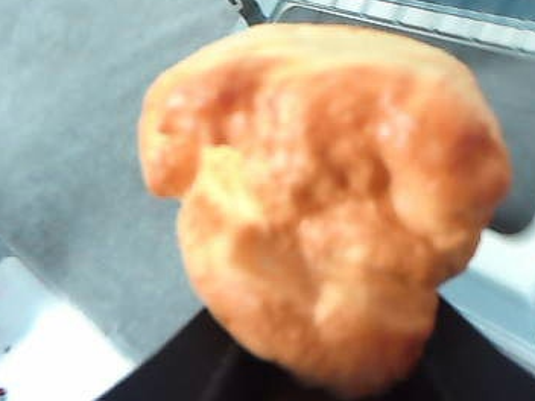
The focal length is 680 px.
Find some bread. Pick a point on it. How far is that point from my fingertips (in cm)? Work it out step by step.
Where the fingertips would meet: pixel (329, 273), depth ≈ 12.3 cm
Bread: pixel (333, 155), depth ≈ 7.9 cm
Ahead = object depth - fingertip depth = 7.9 - 12.3 = -4.4 cm
Right of the fingertips ≈ 0.0 cm
Down from the fingertips ≈ -2.4 cm
Distance = sqrt(ahead^2 + right^2 + down^2) = sqrt((-4.4)^2 + 0.0^2 + (-2.4)^2) = 5.0 cm
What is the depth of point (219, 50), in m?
0.09
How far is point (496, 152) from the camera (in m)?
0.08
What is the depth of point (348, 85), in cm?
8.2
